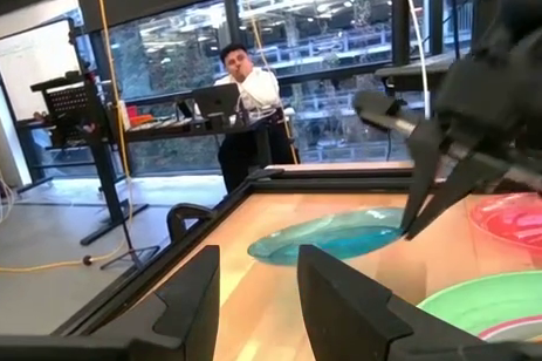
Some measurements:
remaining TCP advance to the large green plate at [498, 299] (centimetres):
14
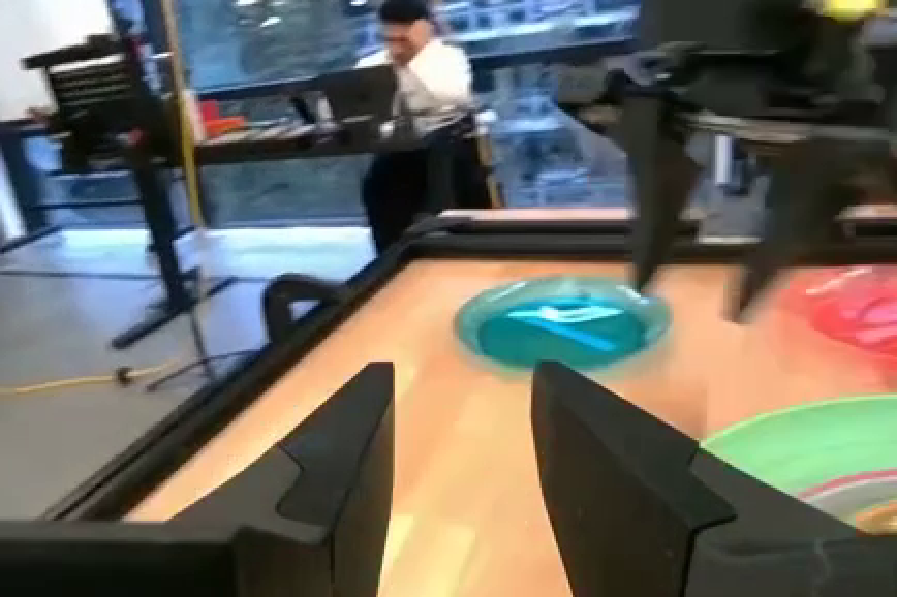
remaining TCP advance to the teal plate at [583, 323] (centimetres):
37
